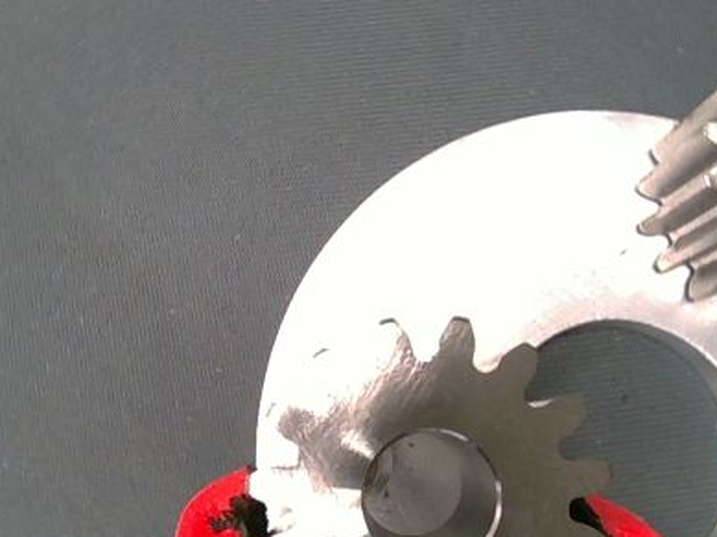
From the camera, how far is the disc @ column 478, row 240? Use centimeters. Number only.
13.6

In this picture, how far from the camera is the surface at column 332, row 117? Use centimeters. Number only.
15.1

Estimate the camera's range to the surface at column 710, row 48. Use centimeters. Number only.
16.1

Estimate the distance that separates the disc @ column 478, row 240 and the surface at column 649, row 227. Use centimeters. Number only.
3.2

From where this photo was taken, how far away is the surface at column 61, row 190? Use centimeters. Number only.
14.2

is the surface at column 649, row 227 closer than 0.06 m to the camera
no

